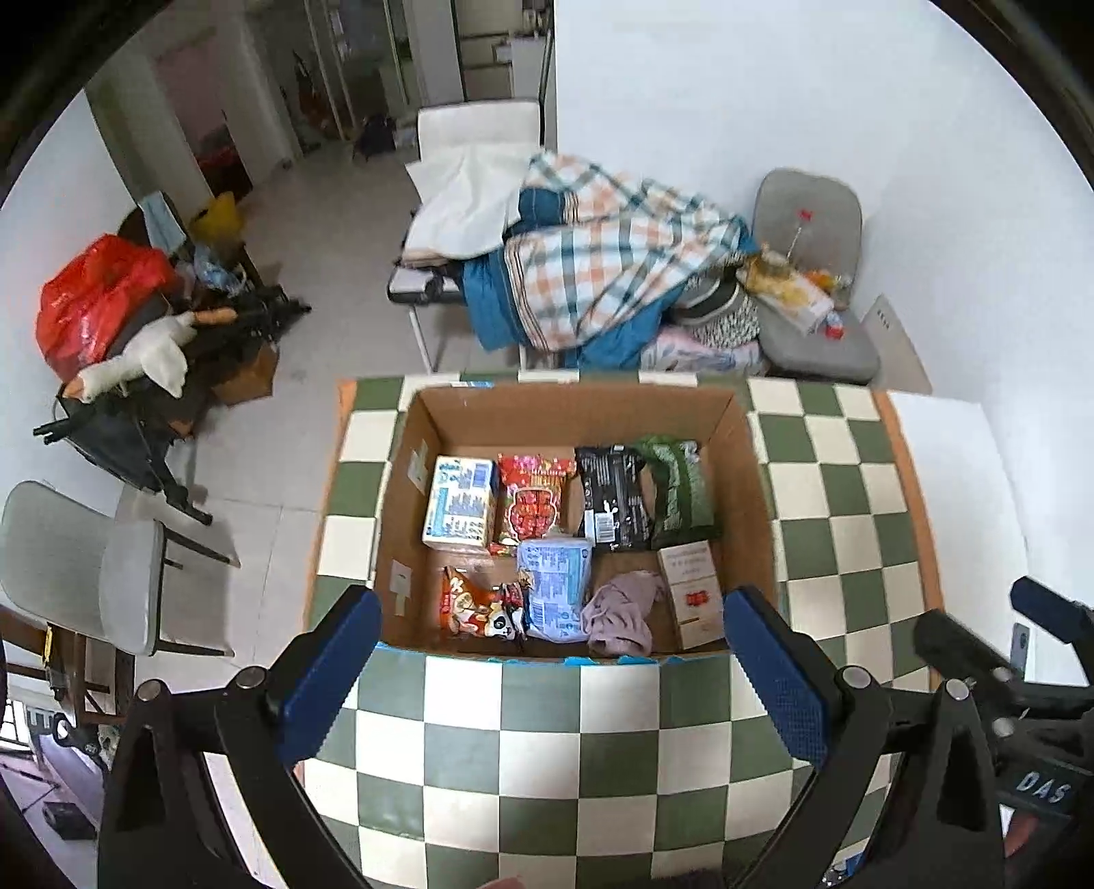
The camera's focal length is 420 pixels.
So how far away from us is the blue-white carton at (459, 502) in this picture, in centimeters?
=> The camera is 39.6 cm from the blue-white carton at (459, 502).
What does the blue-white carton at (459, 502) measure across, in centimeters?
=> About 6.5 cm, judging by the image.
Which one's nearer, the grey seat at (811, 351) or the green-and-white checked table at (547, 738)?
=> Should be the green-and-white checked table.
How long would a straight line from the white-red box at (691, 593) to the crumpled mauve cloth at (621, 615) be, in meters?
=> ~0.100 m
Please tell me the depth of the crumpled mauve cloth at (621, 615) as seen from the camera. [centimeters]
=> It's roughly 32.0 cm from the lens.
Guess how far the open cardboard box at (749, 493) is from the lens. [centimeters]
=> I'd estimate 35.8 cm.
